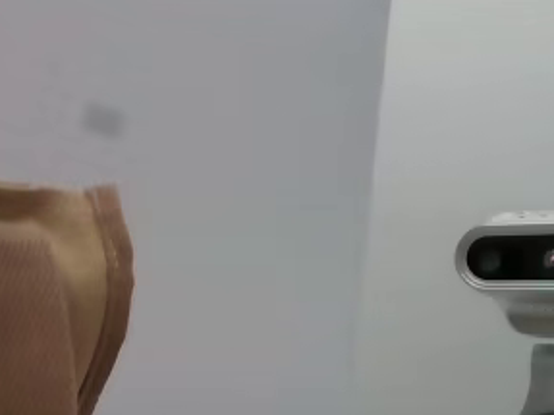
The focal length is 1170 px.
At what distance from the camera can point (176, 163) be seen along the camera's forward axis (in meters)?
0.96

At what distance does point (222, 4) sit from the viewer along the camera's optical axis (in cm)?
95.8

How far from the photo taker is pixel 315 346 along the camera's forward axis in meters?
0.95

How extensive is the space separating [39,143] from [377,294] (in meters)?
1.15

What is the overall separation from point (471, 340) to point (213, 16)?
1.19 meters

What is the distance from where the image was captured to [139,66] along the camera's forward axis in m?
0.96

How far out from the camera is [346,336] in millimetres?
953

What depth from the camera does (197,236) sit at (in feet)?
3.15

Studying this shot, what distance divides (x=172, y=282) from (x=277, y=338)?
97 millimetres

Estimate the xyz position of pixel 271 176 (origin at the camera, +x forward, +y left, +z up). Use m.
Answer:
(0.956, 0.005, 0.025)

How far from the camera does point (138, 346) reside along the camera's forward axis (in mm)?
964

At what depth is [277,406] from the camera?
0.96 m

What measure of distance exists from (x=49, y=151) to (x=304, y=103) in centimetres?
21.3

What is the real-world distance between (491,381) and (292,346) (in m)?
1.12

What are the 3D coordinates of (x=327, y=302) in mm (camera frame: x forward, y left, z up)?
(954, -40, -76)

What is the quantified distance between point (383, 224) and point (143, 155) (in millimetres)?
1126

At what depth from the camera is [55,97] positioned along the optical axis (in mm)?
968

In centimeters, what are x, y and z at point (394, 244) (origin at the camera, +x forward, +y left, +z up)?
(204.4, -19.9, -6.3)
